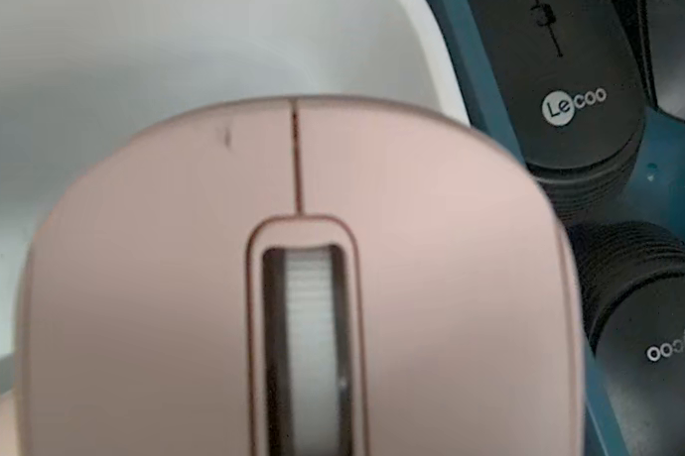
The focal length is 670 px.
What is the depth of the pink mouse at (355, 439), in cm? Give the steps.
Actual size ≈ 5.1 cm
Opposite edges: (20, 439), (580, 439)
Size in pixels = 580 - 20 = 560 px
Depth = focal length × actual size / size in pixels = 670 × 5.1 / 560 = 6.1 cm
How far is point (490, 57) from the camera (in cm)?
18.8
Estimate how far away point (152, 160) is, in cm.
6.1
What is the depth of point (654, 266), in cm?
19.0
